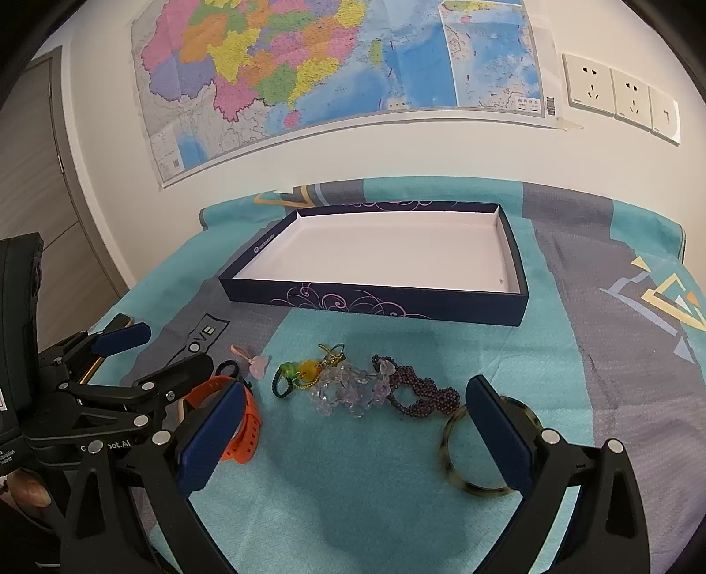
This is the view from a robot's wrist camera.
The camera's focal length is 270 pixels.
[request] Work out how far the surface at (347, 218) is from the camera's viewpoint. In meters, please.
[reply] 0.37 meters
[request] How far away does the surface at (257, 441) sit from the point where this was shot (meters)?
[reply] 0.15 meters
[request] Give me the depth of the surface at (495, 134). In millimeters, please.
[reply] 297 millimeters
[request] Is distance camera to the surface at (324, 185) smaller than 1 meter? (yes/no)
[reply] yes
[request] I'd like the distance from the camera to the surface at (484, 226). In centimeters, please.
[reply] 31 centimeters
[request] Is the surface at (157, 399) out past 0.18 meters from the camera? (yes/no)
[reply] no
